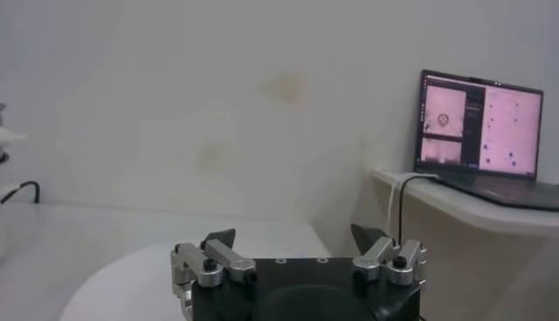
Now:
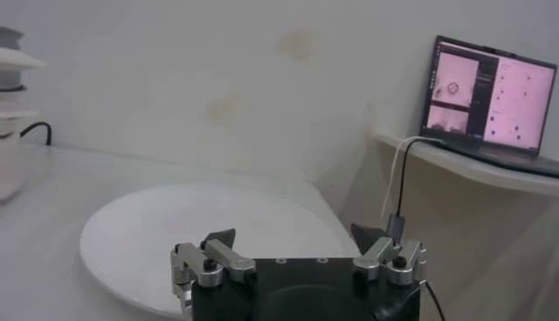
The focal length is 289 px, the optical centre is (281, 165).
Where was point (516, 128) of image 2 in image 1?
[511, 155]
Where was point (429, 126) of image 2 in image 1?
[423, 159]
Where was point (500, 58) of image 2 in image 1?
[486, 88]
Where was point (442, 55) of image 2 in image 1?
[429, 88]
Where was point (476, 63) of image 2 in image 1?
[463, 93]
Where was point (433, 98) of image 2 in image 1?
[425, 130]
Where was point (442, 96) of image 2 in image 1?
[433, 128]
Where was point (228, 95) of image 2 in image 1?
[219, 141]
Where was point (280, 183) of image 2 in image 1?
[276, 226]
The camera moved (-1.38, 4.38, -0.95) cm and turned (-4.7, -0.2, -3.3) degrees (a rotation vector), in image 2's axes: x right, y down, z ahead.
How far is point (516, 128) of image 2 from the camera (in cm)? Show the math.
Match in image 1: (511, 155)
Lens distortion: small
Corrected for the turn = (511, 155) rotated by (4.7, 0.2, 3.3) degrees = (515, 145)
Shift in y = 145 - 128 = 17 px
Pixels from centre = 145 - 165 = -20 px
Depth = (focal length * move down - pixels from centre * move ahead) / shift = (289 * 4.38 - (-20) * (-0.95)) / 17 = (1265.82 - 19) / 17 = 1246.82 / 17 = 73.3 cm
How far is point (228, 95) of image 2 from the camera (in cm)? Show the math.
Match in image 1: (219, 141)
Lens distortion: small
Corrected for the turn = (219, 141) rotated by (4.7, 0.2, 3.3) degrees = (222, 113)
Shift in y = 113 - 95 = 18 px
Pixels from centre = 113 - 165 = -52 px
Depth = (focal length * move down - pixels from centre * move ahead) / shift = (289 * 4.38 - (-52) * (-0.95)) / 18 = (1265.82 - 49.4) / 18 = 1216.42 / 18 = 67.6 cm
